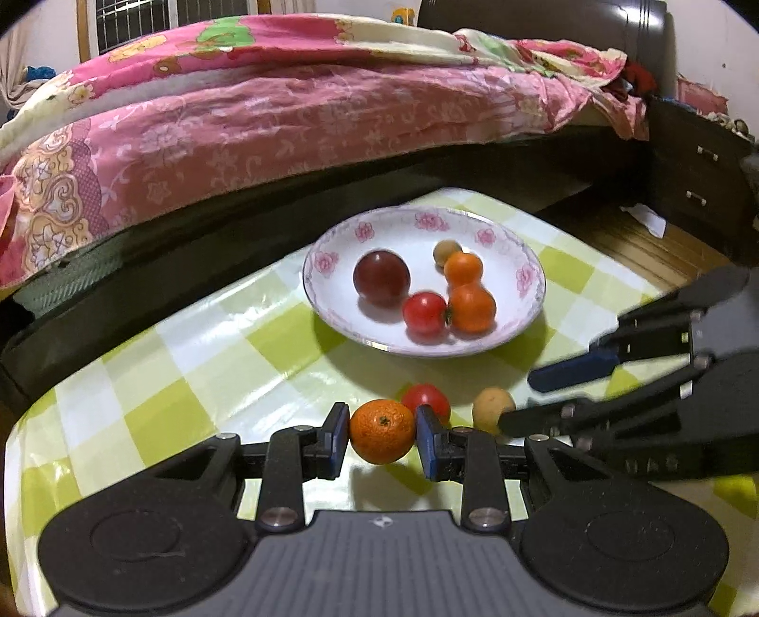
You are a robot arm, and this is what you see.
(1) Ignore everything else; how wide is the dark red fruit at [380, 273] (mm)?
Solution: 41 mm
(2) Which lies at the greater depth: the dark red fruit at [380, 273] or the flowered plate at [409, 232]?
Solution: The flowered plate
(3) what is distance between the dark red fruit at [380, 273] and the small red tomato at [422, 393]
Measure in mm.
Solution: 94 mm
